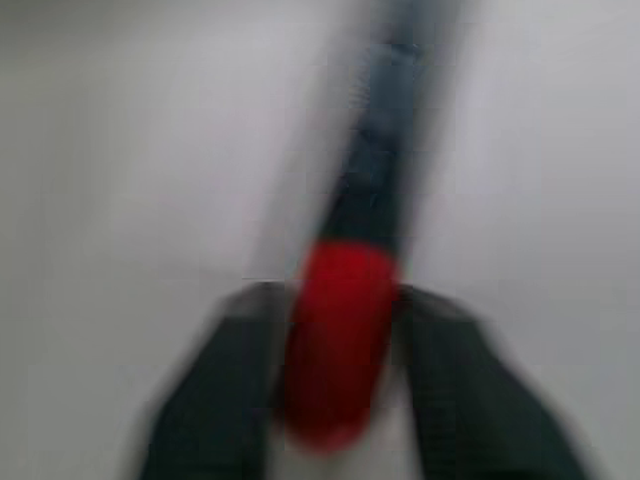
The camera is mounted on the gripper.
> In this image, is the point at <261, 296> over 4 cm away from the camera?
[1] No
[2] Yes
[2]
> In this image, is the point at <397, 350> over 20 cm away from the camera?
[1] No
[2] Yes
[1]
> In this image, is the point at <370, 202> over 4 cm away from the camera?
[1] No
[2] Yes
[2]
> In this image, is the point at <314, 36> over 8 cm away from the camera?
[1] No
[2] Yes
[2]
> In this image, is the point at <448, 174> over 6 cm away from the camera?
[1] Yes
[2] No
[1]
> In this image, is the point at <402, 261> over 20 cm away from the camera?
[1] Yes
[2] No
[2]
